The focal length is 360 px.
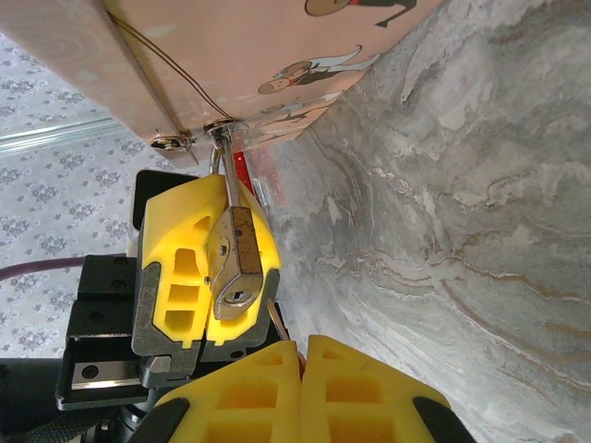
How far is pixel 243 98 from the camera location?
120mm

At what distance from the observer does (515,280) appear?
0.283 ft

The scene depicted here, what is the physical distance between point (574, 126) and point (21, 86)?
0.829 m

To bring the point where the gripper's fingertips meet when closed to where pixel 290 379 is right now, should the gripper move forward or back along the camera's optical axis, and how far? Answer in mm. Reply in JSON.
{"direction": "back", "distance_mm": 23}

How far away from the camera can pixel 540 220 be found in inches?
2.94

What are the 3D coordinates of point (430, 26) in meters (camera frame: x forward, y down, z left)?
(0.091, -0.050, -0.034)

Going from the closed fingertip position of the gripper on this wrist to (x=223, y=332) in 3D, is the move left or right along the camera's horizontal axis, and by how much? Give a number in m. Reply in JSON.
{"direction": "left", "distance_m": 0.030}

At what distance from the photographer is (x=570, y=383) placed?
0.079m

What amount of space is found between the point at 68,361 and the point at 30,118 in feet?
2.570

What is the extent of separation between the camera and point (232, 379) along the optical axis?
0.234 ft

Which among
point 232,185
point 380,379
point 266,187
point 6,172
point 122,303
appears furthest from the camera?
point 6,172

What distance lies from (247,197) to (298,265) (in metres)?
0.275

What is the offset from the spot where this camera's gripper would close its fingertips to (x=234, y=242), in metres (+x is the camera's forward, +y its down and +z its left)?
(0.015, -0.029, 0.020)

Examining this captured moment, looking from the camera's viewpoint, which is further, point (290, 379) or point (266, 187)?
point (266, 187)

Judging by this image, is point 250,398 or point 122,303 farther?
point 122,303

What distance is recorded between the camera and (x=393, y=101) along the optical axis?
0.387 feet

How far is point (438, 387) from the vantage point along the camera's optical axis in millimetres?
143

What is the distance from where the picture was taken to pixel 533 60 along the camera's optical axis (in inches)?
2.63

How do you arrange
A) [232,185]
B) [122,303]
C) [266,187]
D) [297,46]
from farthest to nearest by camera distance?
[266,187], [122,303], [232,185], [297,46]

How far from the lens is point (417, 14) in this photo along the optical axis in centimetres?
8.9

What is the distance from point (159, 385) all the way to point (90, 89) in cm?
11.7

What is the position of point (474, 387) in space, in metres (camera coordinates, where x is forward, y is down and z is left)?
(0.117, 0.054, -0.058)

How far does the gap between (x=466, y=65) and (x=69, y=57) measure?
3.31 inches

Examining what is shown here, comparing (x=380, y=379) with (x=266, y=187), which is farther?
(x=266, y=187)

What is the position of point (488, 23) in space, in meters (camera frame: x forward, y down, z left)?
(0.074, -0.041, -0.040)

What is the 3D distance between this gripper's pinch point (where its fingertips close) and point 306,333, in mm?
429

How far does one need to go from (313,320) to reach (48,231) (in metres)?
0.639
